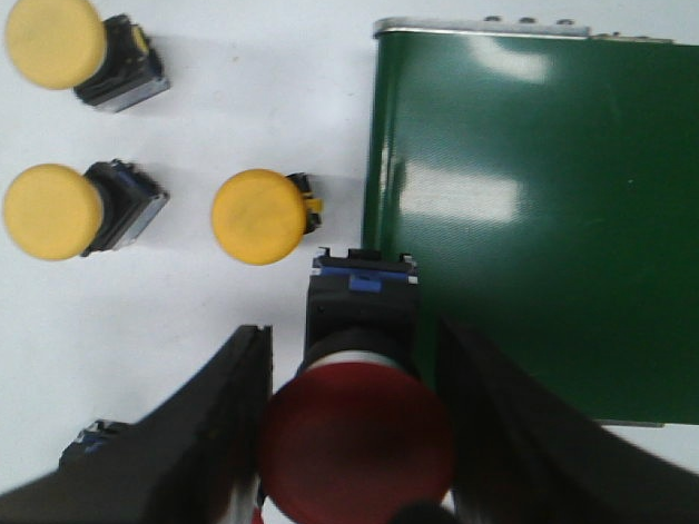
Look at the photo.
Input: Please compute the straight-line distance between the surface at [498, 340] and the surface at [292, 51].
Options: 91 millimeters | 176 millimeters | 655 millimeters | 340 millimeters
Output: 176 millimeters
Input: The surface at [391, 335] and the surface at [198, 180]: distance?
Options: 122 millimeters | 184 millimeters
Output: 184 millimeters
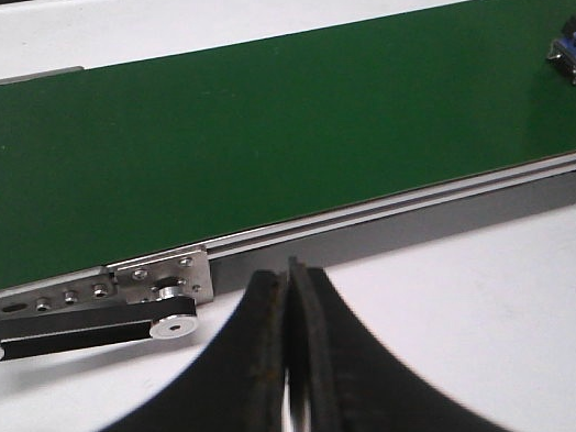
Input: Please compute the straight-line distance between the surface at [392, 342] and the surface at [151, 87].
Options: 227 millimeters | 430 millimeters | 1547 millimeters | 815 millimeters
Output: 227 millimeters
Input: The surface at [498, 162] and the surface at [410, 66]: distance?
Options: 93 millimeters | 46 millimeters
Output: 93 millimeters
